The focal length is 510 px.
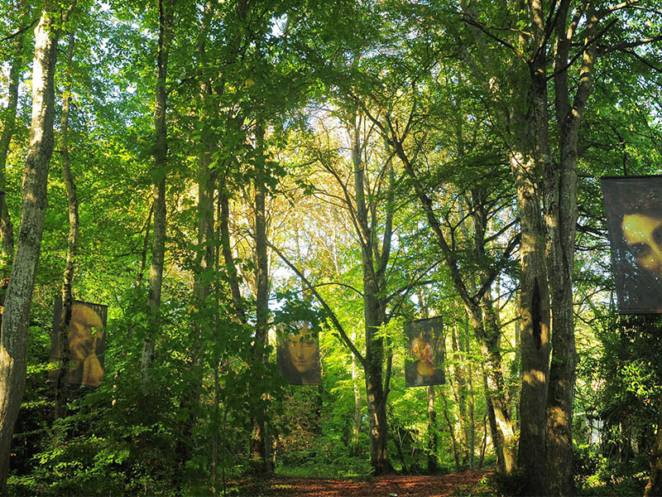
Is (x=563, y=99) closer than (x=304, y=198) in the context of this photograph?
Yes

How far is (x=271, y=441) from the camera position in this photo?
1460 centimetres

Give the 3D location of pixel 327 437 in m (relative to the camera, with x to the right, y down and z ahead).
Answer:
(-0.14, 6.78, 18.31)

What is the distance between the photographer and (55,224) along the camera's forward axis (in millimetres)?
13185

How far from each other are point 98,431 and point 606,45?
393 inches

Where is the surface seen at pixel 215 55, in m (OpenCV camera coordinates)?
(-1.28, -2.13, 5.58)

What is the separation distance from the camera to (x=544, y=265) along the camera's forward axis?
776 cm

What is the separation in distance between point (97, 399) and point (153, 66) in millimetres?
6095

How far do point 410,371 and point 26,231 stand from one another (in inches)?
370

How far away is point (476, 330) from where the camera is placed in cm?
1113

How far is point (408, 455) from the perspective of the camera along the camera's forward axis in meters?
19.6

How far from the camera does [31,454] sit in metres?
11.5

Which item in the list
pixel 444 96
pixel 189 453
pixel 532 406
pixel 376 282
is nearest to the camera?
pixel 189 453

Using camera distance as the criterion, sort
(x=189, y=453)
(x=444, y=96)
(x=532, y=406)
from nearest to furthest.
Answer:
(x=189, y=453) → (x=532, y=406) → (x=444, y=96)

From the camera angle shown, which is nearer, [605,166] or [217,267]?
[217,267]

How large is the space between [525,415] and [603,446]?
13.0 ft

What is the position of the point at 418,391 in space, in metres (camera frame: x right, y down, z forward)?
(3.39, 5.57, 20.05)

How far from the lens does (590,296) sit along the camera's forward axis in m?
11.7

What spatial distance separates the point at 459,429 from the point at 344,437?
5.47 meters

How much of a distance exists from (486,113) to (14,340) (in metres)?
8.52

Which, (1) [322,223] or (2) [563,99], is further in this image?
(1) [322,223]

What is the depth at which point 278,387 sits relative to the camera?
4.08 m

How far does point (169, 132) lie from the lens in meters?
7.19
